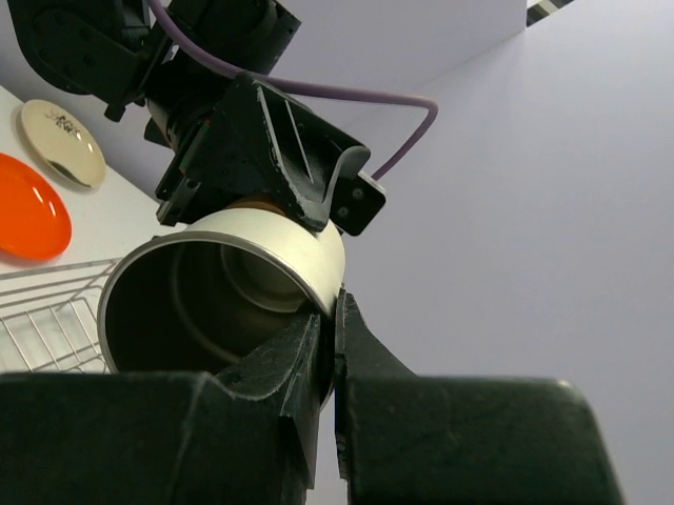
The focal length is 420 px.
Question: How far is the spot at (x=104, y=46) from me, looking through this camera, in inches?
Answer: Approximately 9.4 in

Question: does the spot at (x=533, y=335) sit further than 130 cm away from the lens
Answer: No

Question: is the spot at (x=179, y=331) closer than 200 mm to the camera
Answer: Yes

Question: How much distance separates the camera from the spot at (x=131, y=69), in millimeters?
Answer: Approximately 245 mm

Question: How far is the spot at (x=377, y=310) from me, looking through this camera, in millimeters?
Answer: Approximately 718 mm

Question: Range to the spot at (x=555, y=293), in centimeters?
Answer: Approximately 62.8 cm

